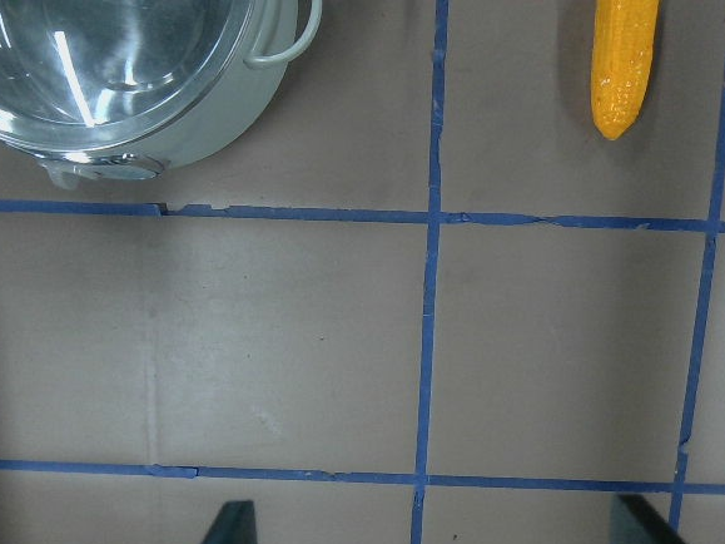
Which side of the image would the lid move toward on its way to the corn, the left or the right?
right
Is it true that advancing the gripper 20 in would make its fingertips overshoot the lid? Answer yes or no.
Yes
